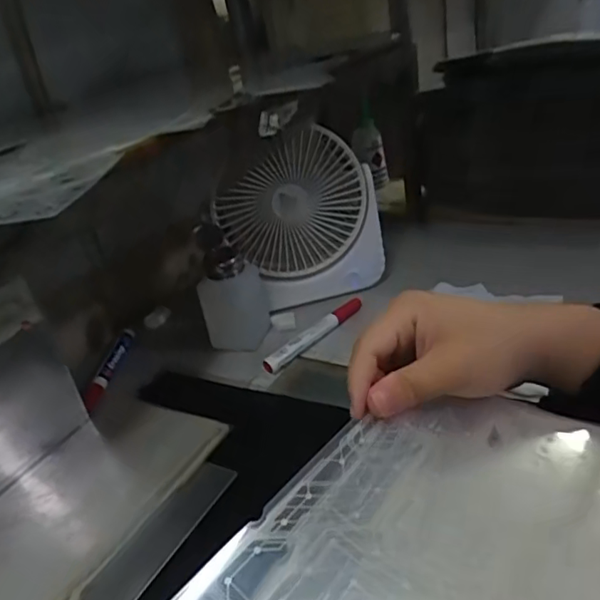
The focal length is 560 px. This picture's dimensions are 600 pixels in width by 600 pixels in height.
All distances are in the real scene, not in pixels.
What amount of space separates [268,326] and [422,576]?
0.39 metres

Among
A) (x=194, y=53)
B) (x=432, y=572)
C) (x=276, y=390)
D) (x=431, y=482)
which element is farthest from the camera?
(x=194, y=53)

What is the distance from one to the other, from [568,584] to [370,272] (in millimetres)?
440

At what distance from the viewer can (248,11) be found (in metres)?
0.76

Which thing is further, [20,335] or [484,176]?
[484,176]

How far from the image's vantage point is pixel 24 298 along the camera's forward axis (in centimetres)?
45.3

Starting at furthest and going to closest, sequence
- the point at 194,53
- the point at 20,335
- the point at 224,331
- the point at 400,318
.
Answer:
the point at 194,53, the point at 224,331, the point at 20,335, the point at 400,318

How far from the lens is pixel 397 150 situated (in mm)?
909

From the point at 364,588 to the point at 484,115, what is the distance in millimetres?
625

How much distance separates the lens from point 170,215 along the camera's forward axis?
742 millimetres

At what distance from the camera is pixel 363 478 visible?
0.991 ft

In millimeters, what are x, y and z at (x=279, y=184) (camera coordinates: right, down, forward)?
(-21, -120, 583)

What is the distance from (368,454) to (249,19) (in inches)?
25.90

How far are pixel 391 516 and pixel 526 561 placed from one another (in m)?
0.07

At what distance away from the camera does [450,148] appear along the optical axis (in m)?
0.81

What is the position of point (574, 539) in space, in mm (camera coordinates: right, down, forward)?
(132, 115, 270)

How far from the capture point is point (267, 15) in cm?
87.7

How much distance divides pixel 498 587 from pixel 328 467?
0.10 meters

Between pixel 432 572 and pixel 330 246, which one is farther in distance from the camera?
pixel 330 246

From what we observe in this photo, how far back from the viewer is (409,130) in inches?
32.06

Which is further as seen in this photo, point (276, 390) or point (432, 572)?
point (276, 390)

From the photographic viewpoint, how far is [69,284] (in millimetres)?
654

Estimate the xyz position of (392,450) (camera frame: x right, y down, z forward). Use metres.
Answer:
(0.052, 0.085, 0.317)
